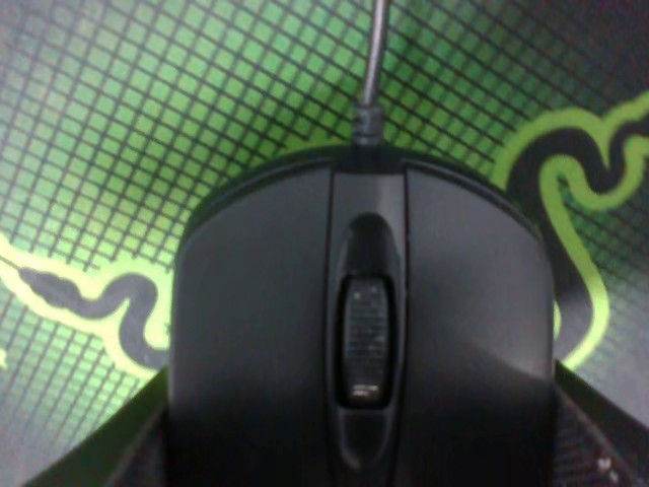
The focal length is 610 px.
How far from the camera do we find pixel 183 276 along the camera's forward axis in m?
0.089

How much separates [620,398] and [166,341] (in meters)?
0.117

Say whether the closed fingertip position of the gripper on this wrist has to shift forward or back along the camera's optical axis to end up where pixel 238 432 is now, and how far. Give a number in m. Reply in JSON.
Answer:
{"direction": "back", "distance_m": 0.039}

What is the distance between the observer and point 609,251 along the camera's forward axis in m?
0.137

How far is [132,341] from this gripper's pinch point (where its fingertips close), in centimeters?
5.2

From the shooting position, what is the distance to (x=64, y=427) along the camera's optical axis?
153mm

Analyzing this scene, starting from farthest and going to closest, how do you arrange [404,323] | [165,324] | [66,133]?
[165,324] → [66,133] → [404,323]

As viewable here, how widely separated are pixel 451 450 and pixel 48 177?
8.8cm

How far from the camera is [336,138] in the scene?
0.118 m

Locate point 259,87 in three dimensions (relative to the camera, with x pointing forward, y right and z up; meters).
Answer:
(0.112, -0.013, 0.029)

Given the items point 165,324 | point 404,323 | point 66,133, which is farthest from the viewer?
point 165,324

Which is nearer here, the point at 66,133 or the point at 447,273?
the point at 447,273

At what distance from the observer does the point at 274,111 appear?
0.115m

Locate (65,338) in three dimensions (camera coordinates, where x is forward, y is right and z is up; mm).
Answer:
(139, -59, -21)

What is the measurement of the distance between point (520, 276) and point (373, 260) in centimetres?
2.2

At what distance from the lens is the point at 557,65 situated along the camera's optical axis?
11.4 centimetres

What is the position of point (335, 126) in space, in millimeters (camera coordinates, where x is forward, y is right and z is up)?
(117, 1, 23)

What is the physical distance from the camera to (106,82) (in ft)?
0.361

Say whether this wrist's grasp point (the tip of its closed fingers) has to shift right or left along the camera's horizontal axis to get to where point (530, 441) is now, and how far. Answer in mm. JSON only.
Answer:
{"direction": "right", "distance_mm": 25}

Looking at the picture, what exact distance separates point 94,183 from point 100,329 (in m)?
0.036

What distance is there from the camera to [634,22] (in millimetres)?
111

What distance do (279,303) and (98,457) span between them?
0.029 m

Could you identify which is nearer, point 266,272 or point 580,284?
point 266,272

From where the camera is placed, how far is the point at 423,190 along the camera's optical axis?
8.7 cm

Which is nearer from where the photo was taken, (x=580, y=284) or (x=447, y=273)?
(x=447, y=273)

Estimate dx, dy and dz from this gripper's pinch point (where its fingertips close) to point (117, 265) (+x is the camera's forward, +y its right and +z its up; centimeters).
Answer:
(0.6, -4.8, 2.6)

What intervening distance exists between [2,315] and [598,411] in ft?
0.390
